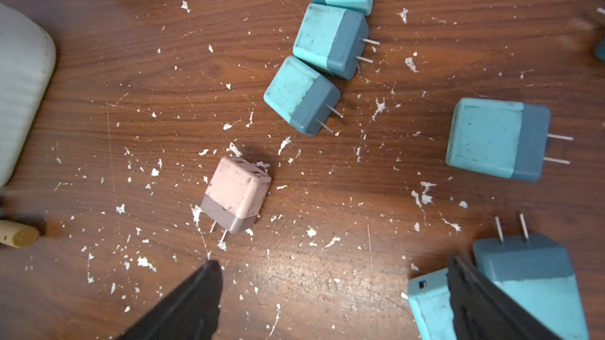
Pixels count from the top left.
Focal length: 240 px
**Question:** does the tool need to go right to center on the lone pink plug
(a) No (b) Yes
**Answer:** a

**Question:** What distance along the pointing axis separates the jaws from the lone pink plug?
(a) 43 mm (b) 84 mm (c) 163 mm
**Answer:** b

